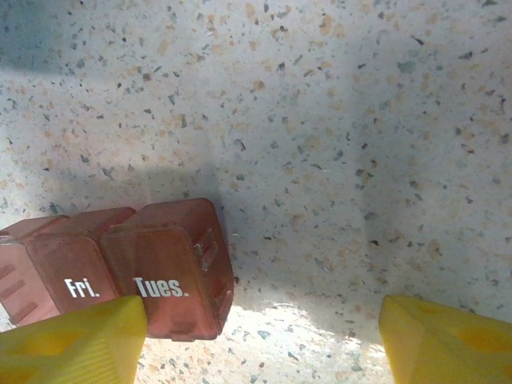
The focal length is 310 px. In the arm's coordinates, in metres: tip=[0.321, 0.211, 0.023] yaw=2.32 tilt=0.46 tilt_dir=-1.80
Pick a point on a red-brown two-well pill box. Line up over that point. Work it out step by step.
Red-brown two-well pill box: pixel (152, 268)
Spot straight below the gripper: (271, 295)
Offset right in the picture: about -0.027 m
Offset up in the picture: about 0.015 m
Picture right, in the arm's axes = (cos(yaw), sin(yaw)) = (cos(2.32), sin(2.32)) = (-0.681, 0.732)
Picture up, in the arm's axes = (-sin(yaw), cos(yaw)) = (-0.732, -0.681)
Move = offset right * picture right + offset up * picture up = -0.027 * (-0.681, 0.732) + 0.015 * (-0.732, -0.681) = (0.007, -0.030) m
Goal = tip + move = (0.321, 0.211) + (0.007, -0.030) = (0.328, 0.181) m
Length of the move = sqrt(0.007^2 + (-0.030)^2) = 0.031 m
Lined up already (within 0.02 m)? 0.031 >= 0.02, so no
